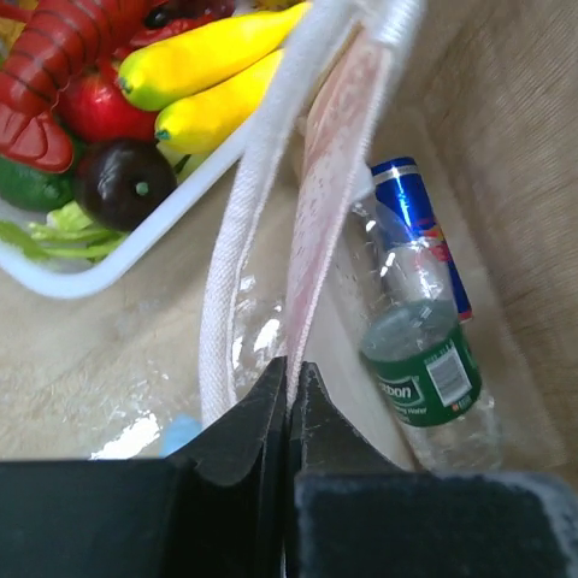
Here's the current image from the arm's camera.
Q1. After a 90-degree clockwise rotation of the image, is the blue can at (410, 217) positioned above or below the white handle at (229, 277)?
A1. Below.

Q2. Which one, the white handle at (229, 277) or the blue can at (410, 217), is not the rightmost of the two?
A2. The white handle.

